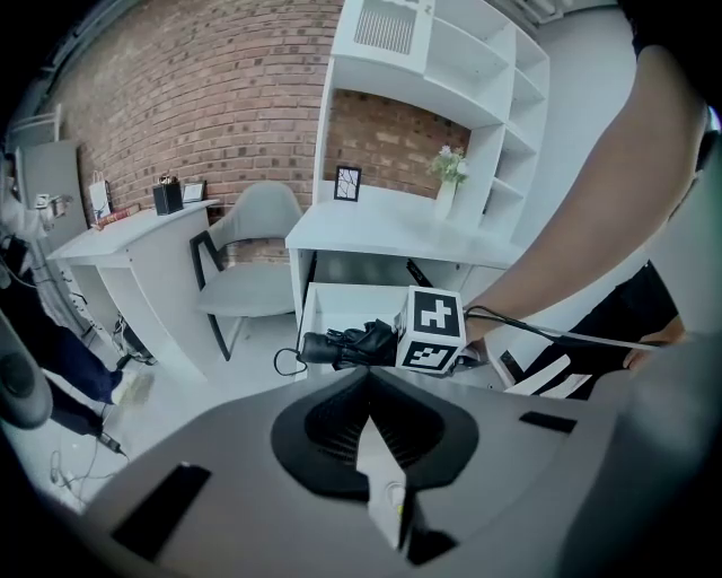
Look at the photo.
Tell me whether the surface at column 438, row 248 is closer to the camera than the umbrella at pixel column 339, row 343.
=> No
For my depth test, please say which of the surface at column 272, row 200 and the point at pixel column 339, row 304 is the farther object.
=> I'd go with the surface at column 272, row 200.
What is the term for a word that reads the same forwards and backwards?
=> A palindrome
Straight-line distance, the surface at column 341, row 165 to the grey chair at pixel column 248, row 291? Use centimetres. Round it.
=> Around 70 cm.
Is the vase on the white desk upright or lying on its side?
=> The vase is standing upright.
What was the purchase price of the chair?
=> The photo cannot show that.
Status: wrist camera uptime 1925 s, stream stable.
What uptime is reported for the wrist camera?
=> 1925 s
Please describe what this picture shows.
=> A wide-angle view over a dark gripper shows a room with a brick-patterned wall, white desks and shelving, a chair, and a person's arm reaching in beside a cube with black-and-white markers.
